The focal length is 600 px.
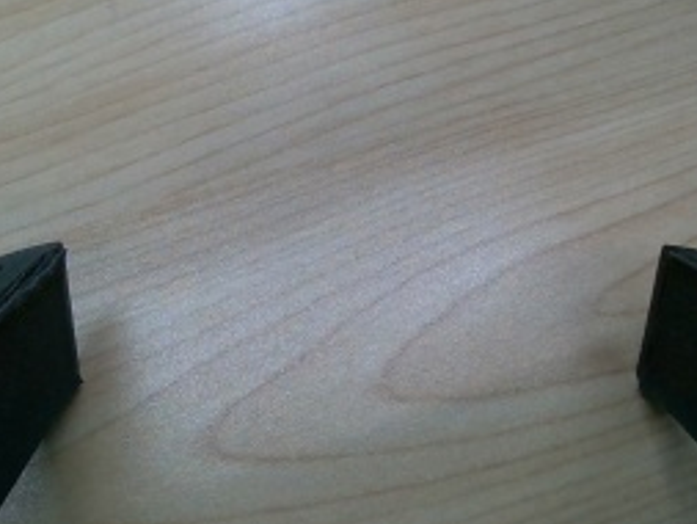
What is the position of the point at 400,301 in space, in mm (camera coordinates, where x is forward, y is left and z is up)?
(104, -9, -7)

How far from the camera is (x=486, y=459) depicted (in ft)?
0.311

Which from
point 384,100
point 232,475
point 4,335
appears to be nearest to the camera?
point 4,335

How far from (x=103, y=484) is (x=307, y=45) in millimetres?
92

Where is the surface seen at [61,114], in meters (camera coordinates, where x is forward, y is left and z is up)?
(0.115, 0.058, 0.030)

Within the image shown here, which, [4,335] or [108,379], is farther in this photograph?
[108,379]

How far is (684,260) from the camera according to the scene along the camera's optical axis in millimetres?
80

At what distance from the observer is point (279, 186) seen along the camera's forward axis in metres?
0.112

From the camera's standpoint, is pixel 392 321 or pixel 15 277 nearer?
pixel 15 277

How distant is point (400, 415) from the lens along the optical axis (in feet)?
0.316

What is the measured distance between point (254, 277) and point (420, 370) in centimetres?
3.2

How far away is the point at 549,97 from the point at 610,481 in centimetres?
7.3

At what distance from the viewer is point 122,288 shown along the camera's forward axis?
10.1 cm

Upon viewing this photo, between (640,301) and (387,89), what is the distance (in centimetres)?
6.2

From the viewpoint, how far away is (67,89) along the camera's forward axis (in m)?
0.117

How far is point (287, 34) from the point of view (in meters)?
0.127

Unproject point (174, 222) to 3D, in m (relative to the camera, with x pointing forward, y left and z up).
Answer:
(0.107, 0.032, 0.007)

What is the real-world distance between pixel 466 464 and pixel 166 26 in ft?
0.345

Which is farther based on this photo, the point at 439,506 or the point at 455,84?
the point at 455,84

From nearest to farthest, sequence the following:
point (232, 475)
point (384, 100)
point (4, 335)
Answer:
1. point (4, 335)
2. point (232, 475)
3. point (384, 100)

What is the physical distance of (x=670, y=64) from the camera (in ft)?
0.426

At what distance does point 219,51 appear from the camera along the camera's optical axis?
0.124 meters
